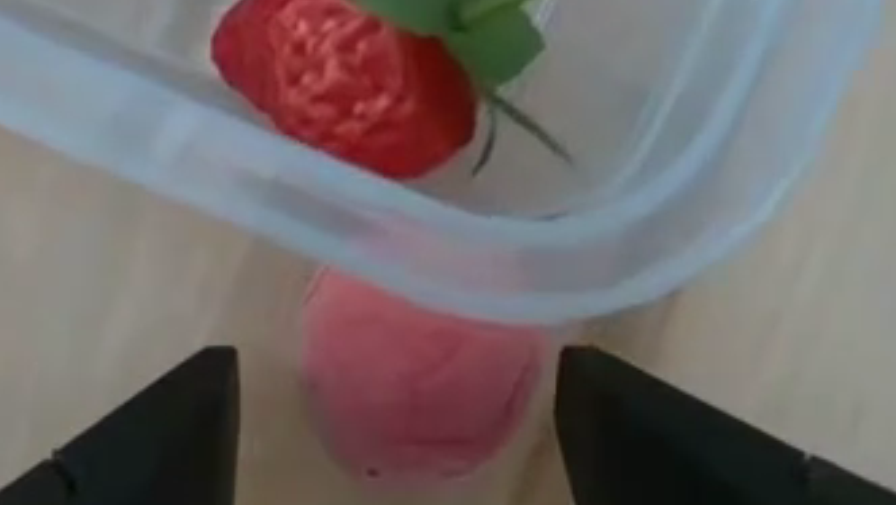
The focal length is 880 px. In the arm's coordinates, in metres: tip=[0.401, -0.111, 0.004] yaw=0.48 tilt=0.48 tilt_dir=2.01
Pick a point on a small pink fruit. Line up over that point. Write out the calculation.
Small pink fruit: at (414, 382)
Going straight down, the gripper lands at: (406, 393)
Offset right in the image ≈ -0.001 m
Offset up in the image ≈ 0.002 m
Image right, in the arm's axes = (cos(yaw), sin(yaw)) = (cos(0.48), sin(0.48)) = (0.887, 0.462)
Image up, in the arm's axes = (-sin(yaw), cos(yaw)) = (-0.462, 0.887)
Move = offset right · image right + offset up · image up = -0.001 · (0.887, 0.462) + 0.002 · (-0.462, 0.887) = (-0.002, 0.001) m
Target = tip + move = (0.401, -0.111) + (-0.002, 0.001) = (0.399, -0.110) m
Length of the move = √((-0.002)² + 0.001²) = 0.002 m
Lined up before moving (within 0.02 m)? 0.002 < 0.02, so yes
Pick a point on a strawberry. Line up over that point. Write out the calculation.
Strawberry: at (354, 49)
Going straight down, the gripper lands at: (406, 393)
Offset right in the image ≈ -0.007 m
Offset up in the image ≈ 0.036 m
Image right, in the arm's axes = (cos(yaw), sin(yaw)) = (cos(0.48), sin(0.48)) = (0.887, 0.462)
Image up, in the arm's axes = (-sin(yaw), cos(yaw)) = (-0.462, 0.887)
Move = offset right · image right + offset up · image up = -0.007 · (0.887, 0.462) + 0.036 · (-0.462, 0.887) = (-0.023, 0.029) m
Target = tip + move = (0.401, -0.111) + (-0.023, 0.029) = (0.378, -0.082) m
Length of the move = √((-0.023)² + 0.029²) = 0.037 m
Lined up before moving (within 0.02 m)? 0.037 ≥ 0.02, so no
